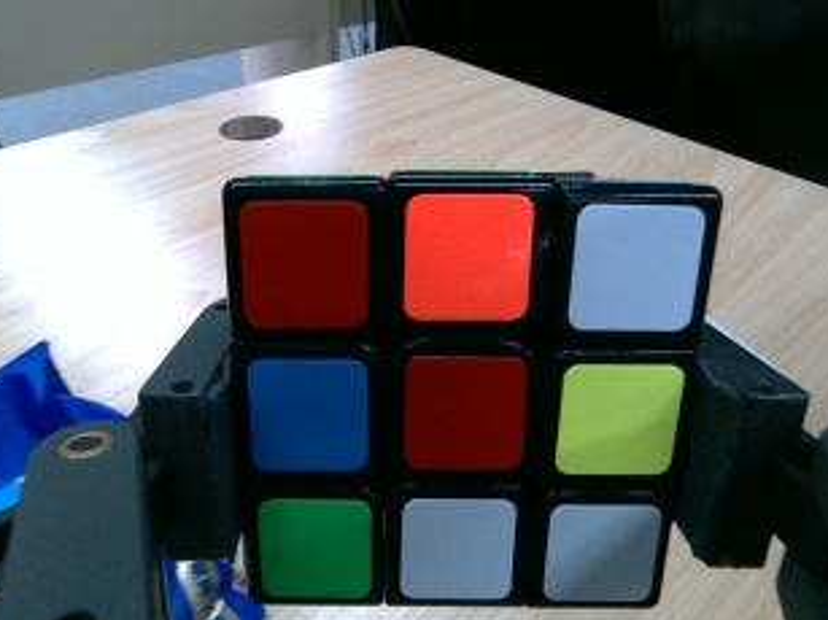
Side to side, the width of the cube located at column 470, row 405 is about 6 cm.
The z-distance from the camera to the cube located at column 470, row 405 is 8 cm.
